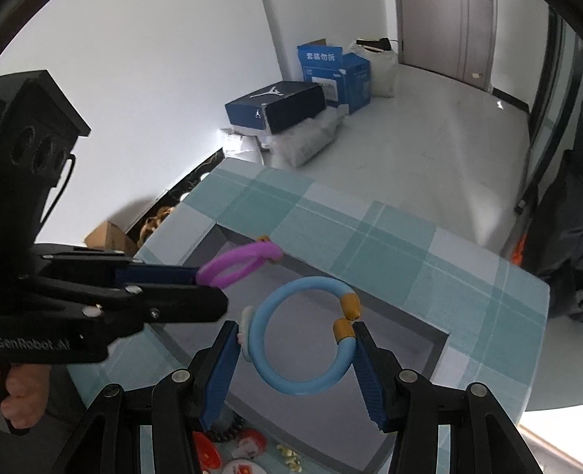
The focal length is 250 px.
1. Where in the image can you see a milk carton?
No milk carton in this image
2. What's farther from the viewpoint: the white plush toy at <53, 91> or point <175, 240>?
White plush toy not found
